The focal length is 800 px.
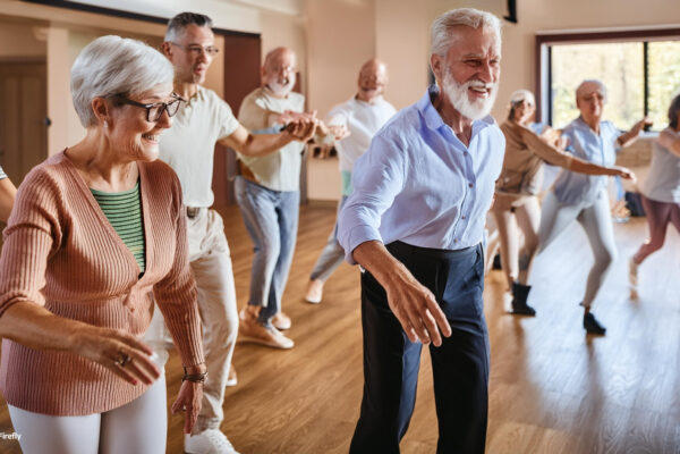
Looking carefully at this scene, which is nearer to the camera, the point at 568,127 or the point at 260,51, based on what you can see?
the point at 568,127

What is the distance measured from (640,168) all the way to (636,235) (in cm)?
189

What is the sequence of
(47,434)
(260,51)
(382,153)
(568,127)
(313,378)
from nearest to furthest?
(47,434), (382,153), (313,378), (568,127), (260,51)

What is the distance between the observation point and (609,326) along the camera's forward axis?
16.5ft

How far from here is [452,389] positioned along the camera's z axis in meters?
2.21

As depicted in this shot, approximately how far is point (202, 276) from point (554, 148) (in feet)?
8.21

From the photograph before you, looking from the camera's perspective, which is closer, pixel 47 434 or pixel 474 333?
pixel 47 434

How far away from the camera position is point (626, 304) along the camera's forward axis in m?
5.57

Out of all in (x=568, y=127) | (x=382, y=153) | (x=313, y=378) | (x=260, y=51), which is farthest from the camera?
(x=260, y=51)

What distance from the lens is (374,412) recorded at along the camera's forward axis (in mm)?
2217

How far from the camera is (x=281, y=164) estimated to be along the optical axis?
4.44 m

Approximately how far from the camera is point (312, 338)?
4699 mm

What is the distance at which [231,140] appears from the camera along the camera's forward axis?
3.24 meters

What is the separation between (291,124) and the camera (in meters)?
2.92

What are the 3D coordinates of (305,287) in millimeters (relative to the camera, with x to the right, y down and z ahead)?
(-264, 463, 6129)

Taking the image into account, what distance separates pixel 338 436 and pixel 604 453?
104 cm

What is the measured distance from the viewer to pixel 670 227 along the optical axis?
9398 millimetres

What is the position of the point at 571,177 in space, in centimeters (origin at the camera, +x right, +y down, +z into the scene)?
(138, -29, 476)

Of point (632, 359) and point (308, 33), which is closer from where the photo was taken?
point (632, 359)

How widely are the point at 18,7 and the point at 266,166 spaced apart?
5436 mm

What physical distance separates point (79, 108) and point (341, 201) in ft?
12.6

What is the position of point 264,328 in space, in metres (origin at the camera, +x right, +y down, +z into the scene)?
(-0.43, 0.57, 4.54)

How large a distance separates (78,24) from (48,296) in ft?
29.4
